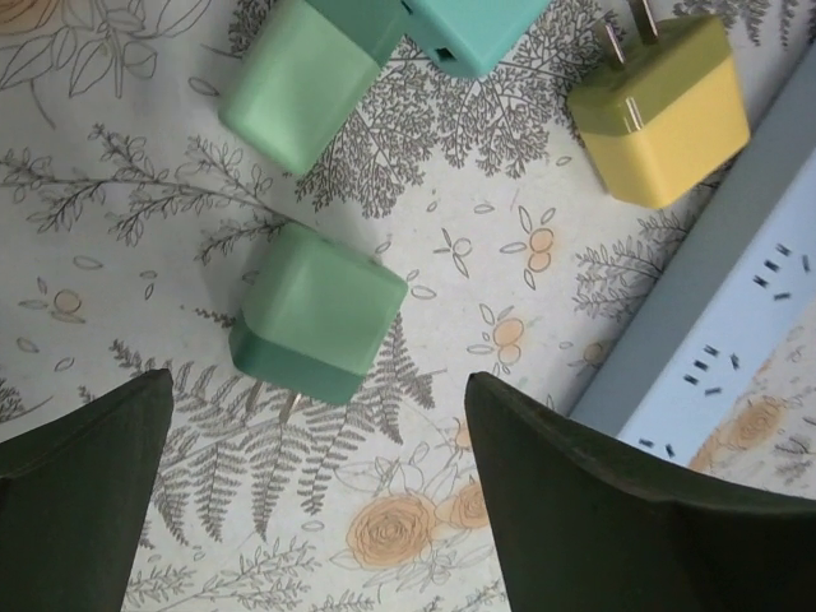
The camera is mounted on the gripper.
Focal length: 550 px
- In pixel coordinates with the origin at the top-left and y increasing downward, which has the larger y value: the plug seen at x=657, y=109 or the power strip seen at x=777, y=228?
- The power strip.
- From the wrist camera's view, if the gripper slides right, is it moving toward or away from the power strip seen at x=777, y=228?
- Toward.
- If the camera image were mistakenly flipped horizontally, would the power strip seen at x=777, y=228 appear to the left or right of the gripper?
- Left.
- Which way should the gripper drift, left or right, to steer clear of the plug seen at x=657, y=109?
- Left.
